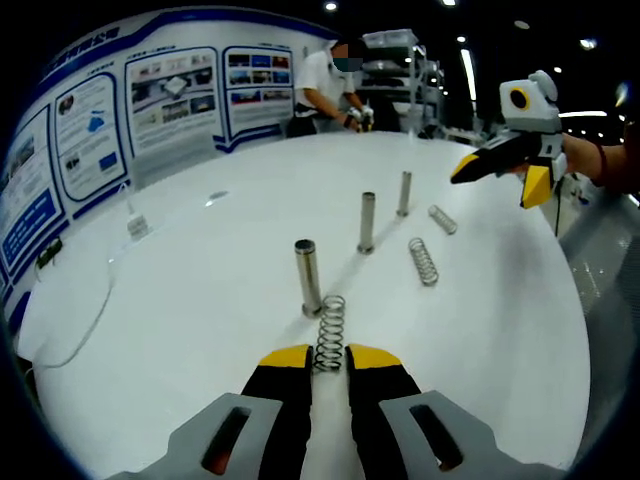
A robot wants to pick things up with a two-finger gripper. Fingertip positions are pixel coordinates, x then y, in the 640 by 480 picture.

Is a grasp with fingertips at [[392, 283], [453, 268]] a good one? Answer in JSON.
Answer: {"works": true}

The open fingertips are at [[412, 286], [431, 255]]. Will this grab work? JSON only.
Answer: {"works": false, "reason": "slips"}

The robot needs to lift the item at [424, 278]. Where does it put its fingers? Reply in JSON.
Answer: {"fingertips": [[401, 263], [438, 261]]}

